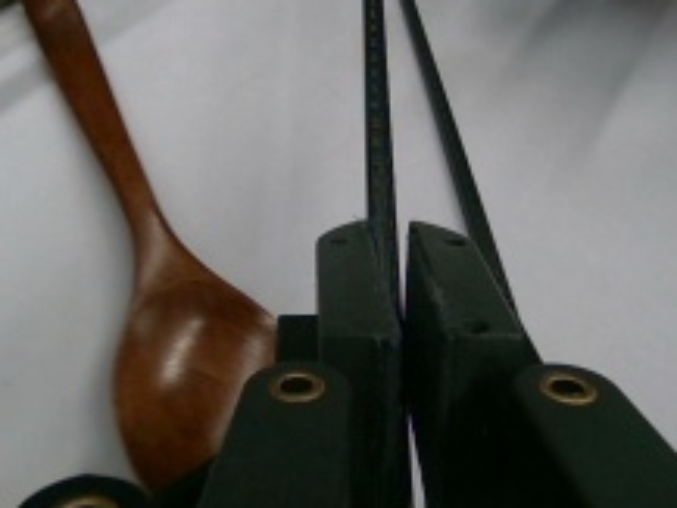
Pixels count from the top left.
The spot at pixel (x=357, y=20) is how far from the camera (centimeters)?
About 24.0 centimeters
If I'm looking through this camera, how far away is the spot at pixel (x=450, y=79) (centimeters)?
About 23.1 centimeters
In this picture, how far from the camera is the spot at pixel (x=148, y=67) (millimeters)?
About 208 millimeters
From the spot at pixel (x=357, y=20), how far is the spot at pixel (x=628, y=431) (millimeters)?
About 204 millimeters
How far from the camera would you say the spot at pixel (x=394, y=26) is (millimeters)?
About 243 millimeters
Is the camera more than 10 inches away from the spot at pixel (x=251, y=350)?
No
